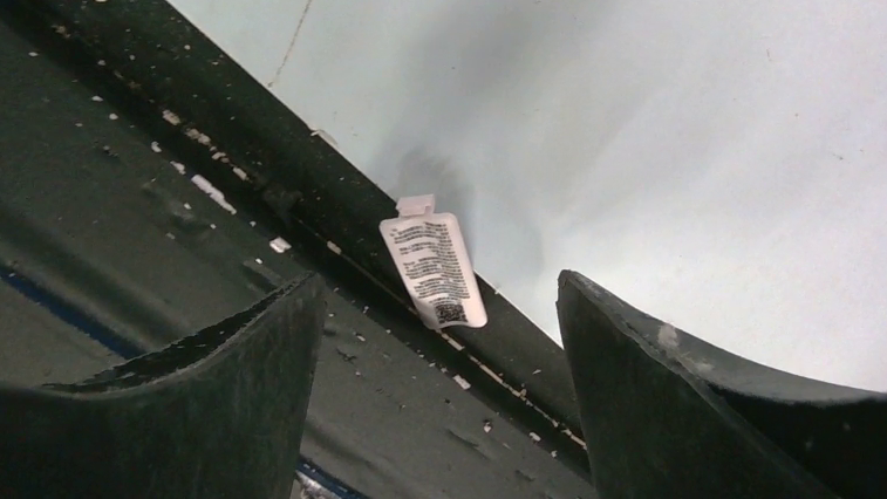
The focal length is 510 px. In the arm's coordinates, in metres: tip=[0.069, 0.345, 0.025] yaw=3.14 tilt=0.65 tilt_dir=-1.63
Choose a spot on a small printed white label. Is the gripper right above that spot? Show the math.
Small printed white label: pixel (422, 234)
Going straight down, the gripper lands at: (438, 265)
Error right in the image ≈ -0.005 m
Error up in the image ≈ 0.011 m
Image right, in the arm's axes = (cos(yaw), sin(yaw)) = (cos(3.14), sin(3.14)) = (-1.000, 0.002)
Image up, in the arm's axes = (-sin(yaw), cos(yaw)) = (-0.002, -1.000)
Move = error right × image right + error up × image up = -0.005 × (-1.000, 0.002) + 0.011 × (-0.002, -1.000) = (0.005, -0.011) m
New position = tip + move = (0.069, 0.345) + (0.005, -0.011) = (0.074, 0.334) m
Length of the move = √(0.005² + (-0.011)²) = 0.012 m
Lined up (within 0.02 m)? 0.012 < 0.02, so yes
